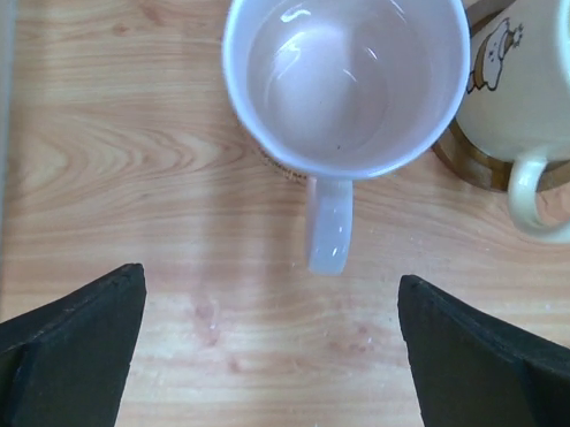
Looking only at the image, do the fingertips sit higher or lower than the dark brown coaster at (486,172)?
Lower
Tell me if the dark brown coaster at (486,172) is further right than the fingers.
Yes
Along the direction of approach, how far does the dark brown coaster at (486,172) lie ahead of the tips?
Roughly 10.1 cm
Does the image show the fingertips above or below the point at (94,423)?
Above
